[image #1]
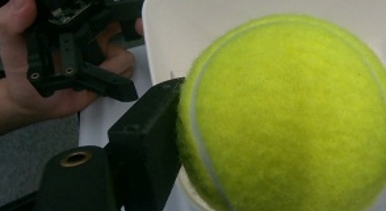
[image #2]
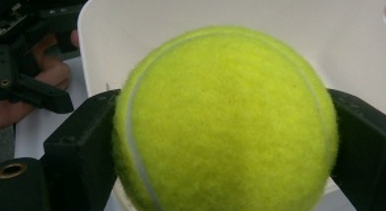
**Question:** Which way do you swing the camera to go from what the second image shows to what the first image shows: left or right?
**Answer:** Left.

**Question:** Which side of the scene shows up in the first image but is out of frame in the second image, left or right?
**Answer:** Left.

